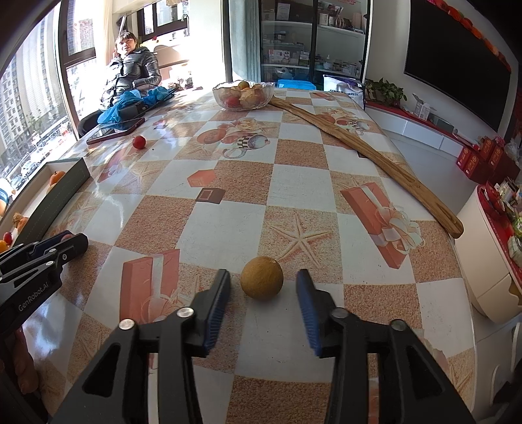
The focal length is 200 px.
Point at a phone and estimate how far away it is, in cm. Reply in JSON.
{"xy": [107, 131], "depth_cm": 33.3}
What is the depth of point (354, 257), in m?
0.14
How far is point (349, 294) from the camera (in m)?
0.12
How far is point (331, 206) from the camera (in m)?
0.17
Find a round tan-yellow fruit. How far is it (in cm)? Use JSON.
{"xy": [261, 276], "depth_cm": 10.6}
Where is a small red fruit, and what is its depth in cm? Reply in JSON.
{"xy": [138, 142], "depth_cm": 24.7}
